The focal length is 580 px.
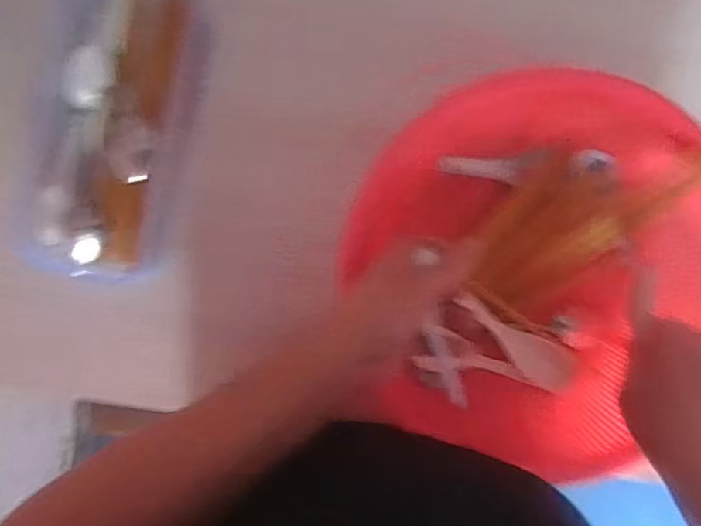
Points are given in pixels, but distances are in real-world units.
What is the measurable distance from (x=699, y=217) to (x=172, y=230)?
0.469m

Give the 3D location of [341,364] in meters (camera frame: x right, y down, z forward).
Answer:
(-0.006, 0.071, 0.399)

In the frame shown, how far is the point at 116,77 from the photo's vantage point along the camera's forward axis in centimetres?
55.9

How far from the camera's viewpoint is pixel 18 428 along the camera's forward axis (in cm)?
93.5

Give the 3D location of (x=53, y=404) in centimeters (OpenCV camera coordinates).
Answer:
(-51.9, 24.9, 100.0)

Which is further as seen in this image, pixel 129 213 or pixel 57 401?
pixel 57 401

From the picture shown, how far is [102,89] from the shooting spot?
1.831 ft

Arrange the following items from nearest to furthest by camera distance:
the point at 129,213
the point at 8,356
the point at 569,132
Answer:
the point at 569,132 → the point at 129,213 → the point at 8,356

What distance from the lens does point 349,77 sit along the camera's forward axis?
2.273 ft

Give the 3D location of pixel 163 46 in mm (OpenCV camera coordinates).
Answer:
(-168, -192, 550)

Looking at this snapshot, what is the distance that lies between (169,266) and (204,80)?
18.2 cm

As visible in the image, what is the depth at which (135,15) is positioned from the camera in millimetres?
558

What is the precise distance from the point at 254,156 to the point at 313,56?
5.15 inches

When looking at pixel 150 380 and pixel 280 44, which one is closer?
pixel 150 380

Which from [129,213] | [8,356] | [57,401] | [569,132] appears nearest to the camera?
[569,132]

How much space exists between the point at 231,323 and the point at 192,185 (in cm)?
15.2

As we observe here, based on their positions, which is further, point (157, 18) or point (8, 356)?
point (8, 356)

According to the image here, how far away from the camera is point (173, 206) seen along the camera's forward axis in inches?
22.99

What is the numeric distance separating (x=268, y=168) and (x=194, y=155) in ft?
0.341

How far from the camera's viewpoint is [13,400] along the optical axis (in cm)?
92.4

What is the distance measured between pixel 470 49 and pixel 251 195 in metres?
0.301

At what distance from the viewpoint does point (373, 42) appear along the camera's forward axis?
0.691 m

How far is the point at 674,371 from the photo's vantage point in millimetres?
377
